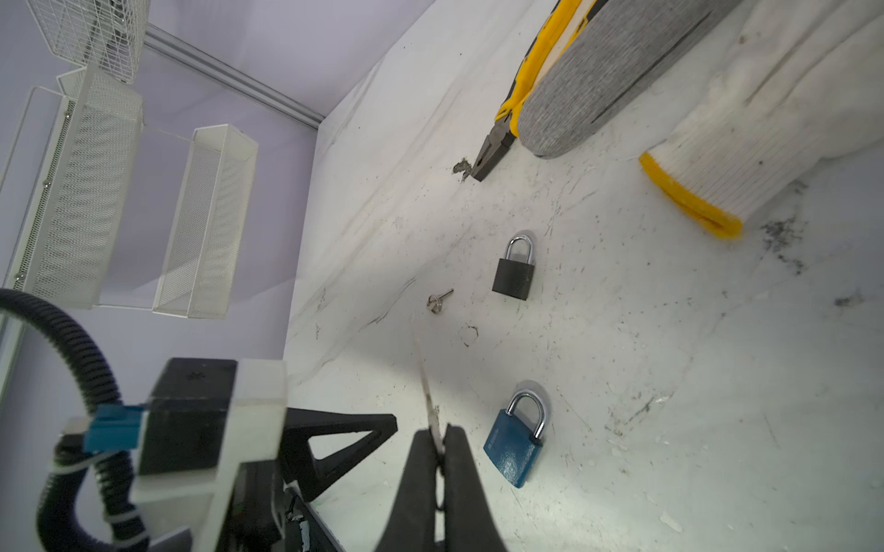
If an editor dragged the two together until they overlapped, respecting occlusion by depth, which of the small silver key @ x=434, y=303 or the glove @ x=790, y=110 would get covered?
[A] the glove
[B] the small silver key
[B]
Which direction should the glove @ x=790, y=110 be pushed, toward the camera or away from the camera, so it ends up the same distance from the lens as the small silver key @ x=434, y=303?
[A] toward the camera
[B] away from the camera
[B]
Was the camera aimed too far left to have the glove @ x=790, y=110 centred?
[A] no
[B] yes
[B]
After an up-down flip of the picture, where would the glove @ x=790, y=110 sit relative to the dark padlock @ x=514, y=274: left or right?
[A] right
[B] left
[A]
